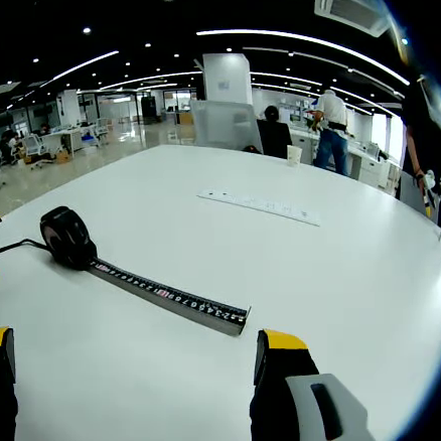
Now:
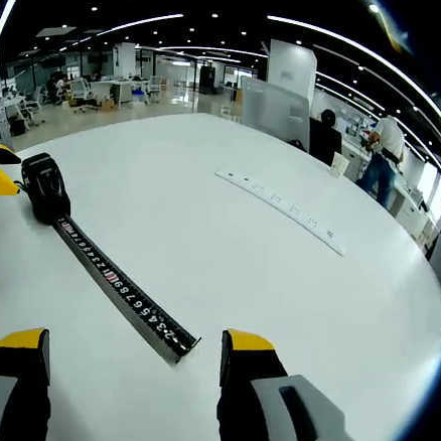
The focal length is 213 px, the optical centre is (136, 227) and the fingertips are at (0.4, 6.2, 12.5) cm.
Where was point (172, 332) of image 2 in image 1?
[228, 313]
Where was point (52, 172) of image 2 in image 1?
[79, 222]
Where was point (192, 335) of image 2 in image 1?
[243, 309]
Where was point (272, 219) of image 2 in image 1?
[256, 219]
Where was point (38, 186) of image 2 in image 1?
[68, 237]
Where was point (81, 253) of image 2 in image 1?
[127, 283]
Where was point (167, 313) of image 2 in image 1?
[218, 302]
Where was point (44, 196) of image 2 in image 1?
[74, 244]
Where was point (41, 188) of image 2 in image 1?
[71, 238]
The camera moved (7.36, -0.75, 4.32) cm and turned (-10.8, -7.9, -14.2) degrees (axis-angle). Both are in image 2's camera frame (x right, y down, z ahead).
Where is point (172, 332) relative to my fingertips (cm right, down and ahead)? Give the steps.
Same point in image 1: (228, 313)
Lens distortion: too large to triangulate
Depth ~ 15.7 cm
Right of the camera ~ 2.9 cm
Down from the camera ~ 8.5 cm
From the fingertips = (right, down, depth) - fingertips = (2.9, 8.5, 15.7) - (0.4, 6.2, 12.5) = (2.5, 2.3, 3.2) cm
Between the fingers? no
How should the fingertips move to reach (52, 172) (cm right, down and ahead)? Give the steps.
Same point in image 1: (79, 222)
Lens distortion: too large to triangulate
Depth ~ 25.4 cm
Right of the camera ~ -10.8 cm
Down from the camera ~ -7.1 cm
From the fingertips = (right, down, depth) - fingertips = (-10.8, -7.1, 25.4) - (0.4, 6.2, 12.5) = (-11.2, -13.3, 12.9) cm
Between the fingers? no
